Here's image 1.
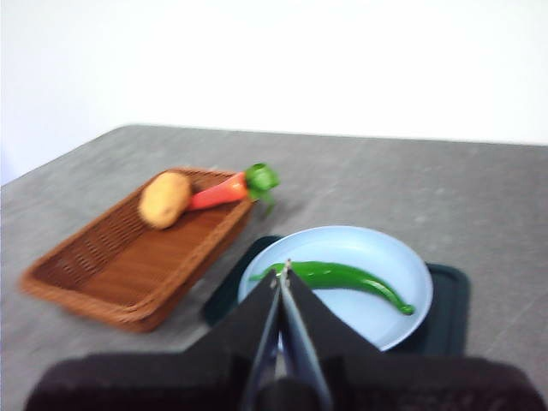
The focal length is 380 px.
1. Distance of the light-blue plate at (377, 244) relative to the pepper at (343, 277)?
73 millimetres
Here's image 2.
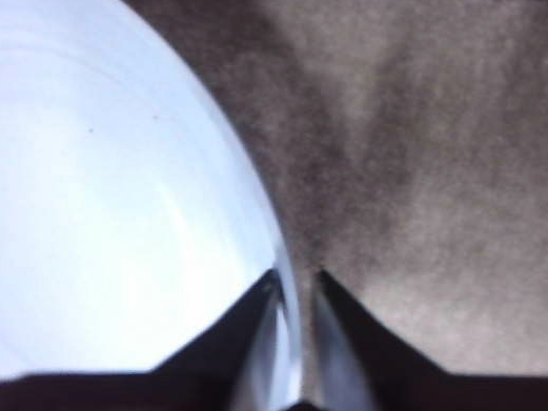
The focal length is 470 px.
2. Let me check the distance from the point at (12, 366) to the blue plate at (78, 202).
roughly 84 millimetres
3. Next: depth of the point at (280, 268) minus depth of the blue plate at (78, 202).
My estimate is -25 millimetres.
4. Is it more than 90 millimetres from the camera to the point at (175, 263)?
yes
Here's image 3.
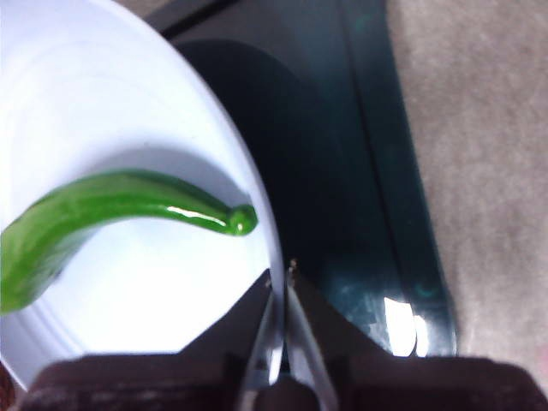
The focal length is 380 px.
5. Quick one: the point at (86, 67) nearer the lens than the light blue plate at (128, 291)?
yes
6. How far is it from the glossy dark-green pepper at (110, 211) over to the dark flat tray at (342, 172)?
The distance is about 91 millimetres.
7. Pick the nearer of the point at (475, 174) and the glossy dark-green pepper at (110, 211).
The point at (475, 174).
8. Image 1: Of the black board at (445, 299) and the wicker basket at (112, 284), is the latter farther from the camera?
yes
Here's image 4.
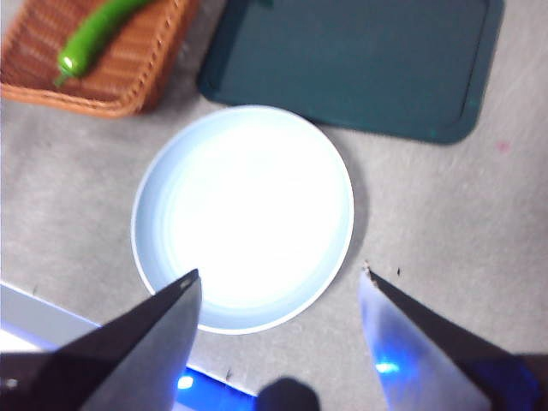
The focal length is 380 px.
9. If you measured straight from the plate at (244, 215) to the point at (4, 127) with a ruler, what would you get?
Looks like 323 millimetres.
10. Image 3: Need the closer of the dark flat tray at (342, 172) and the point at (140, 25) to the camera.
The closer one is the point at (140, 25).
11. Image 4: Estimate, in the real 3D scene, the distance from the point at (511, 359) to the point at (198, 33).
They're about 437 millimetres apart.
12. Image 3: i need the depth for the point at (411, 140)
Its depth is about 125 millimetres.
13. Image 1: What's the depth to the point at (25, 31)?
Estimated at 1003 millimetres.
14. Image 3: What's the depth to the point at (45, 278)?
It's about 195 millimetres away.
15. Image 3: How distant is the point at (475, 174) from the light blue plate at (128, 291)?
roughly 161 millimetres
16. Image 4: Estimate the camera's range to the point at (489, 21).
It's about 340 millimetres away.
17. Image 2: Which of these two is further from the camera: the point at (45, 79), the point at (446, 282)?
The point at (45, 79), by depth.
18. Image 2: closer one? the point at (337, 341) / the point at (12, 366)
The nearer one is the point at (337, 341).
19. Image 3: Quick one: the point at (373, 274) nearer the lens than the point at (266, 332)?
no
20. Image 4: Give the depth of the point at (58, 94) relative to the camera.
It's roughly 358 millimetres from the lens.
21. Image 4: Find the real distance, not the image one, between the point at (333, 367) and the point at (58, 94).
That's roughly 340 millimetres.
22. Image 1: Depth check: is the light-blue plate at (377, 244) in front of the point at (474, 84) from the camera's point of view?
yes
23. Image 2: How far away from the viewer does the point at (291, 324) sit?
Estimated at 139 millimetres.
